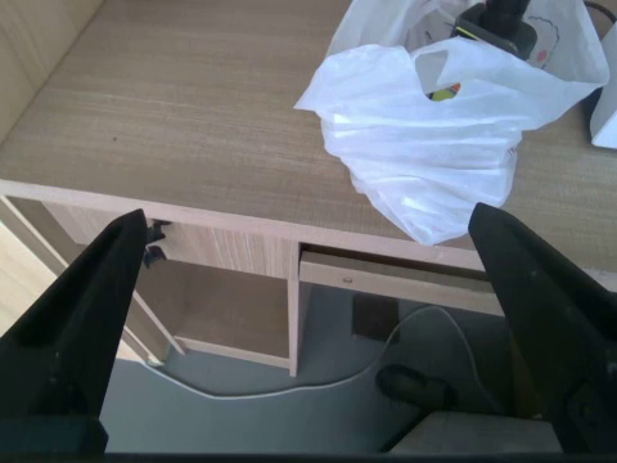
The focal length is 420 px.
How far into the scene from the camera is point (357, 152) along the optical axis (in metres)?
0.32

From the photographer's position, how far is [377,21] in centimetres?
38.6

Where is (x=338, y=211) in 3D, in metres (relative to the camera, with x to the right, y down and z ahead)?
(0.024, -0.016, 0.362)

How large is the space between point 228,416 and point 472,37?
82.1 centimetres

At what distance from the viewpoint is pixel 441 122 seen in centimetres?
29.8

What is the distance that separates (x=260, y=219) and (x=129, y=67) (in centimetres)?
25.7

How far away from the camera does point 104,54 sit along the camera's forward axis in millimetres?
469

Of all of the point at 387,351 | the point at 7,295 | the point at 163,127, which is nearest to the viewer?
the point at 163,127

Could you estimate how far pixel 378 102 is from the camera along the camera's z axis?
0.965 ft

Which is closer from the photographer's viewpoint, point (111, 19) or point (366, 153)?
point (366, 153)

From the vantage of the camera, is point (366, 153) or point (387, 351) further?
point (387, 351)

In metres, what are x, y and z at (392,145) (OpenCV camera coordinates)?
(0.058, -0.060, 0.307)

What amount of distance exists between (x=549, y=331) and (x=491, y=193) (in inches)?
9.51

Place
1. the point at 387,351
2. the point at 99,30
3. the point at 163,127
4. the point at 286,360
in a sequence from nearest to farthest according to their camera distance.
the point at 163,127 < the point at 99,30 < the point at 286,360 < the point at 387,351

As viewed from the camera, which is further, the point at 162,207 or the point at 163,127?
the point at 163,127

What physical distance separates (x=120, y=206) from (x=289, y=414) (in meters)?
0.68

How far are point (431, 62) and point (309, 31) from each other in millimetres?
256

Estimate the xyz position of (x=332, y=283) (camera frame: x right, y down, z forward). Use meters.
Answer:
(0.024, 0.058, 0.473)

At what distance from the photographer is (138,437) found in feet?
2.80

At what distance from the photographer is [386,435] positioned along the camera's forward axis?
88.6 cm

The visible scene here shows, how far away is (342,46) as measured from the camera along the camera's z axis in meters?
0.37

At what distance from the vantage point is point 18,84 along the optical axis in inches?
15.82

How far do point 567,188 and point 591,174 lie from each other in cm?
3.1
